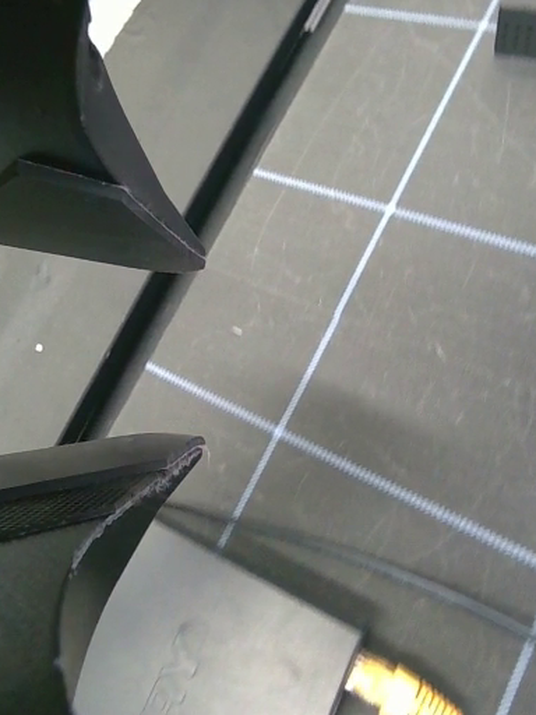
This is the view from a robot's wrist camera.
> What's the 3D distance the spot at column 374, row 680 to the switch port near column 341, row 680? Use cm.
1.2 cm.
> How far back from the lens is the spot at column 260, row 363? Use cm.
23.3 cm.
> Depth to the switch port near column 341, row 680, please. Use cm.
16.5 cm.
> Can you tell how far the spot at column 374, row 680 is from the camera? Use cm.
17.0 cm.
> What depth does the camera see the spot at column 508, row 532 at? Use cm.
18.8 cm.
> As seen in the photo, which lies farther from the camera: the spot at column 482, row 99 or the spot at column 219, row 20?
The spot at column 219, row 20.
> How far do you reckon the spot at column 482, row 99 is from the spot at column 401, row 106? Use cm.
3.5 cm.
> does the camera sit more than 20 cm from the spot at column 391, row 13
Yes.
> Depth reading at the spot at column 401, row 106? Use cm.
25.7 cm.
